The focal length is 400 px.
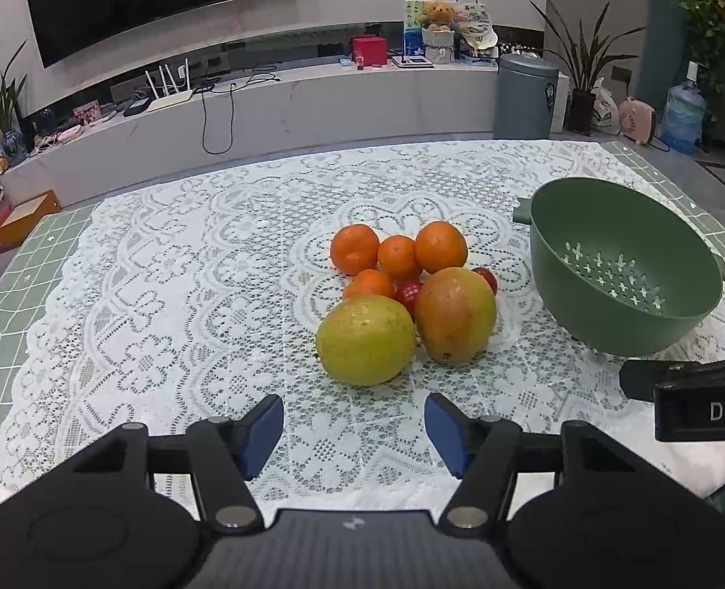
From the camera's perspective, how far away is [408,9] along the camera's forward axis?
1.403 metres

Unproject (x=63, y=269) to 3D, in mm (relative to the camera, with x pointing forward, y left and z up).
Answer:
(423, 406, 38)

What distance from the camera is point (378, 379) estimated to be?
0.263m

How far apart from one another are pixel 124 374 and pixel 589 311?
380 mm

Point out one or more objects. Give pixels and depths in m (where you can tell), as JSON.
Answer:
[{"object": "low white TV bench", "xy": [267, 109], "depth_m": 1.417}, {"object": "green grid table", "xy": [20, 295], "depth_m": 0.393}, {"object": "white lace cloth", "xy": [182, 294]}, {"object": "mango", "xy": [455, 314], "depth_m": 0.268}, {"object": "yellow-green round fruit", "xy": [365, 339], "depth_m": 0.251}, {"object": "grey bin", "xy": [526, 96], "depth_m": 1.309}]

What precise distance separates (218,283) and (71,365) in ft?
0.582

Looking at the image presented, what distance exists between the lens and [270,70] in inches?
60.09

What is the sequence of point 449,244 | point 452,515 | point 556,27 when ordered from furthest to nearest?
point 556,27, point 449,244, point 452,515

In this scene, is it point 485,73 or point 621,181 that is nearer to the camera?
point 621,181

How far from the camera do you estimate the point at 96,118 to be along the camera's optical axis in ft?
4.677

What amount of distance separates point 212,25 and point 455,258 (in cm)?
166.5

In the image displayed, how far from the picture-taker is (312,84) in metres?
1.383

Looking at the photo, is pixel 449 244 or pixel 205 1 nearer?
pixel 449 244

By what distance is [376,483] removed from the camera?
232mm

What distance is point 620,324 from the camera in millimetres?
231

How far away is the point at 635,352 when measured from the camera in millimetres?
245

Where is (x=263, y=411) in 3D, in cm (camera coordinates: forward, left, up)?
(12.1, 3.2, -3.8)

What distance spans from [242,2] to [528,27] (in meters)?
1.347
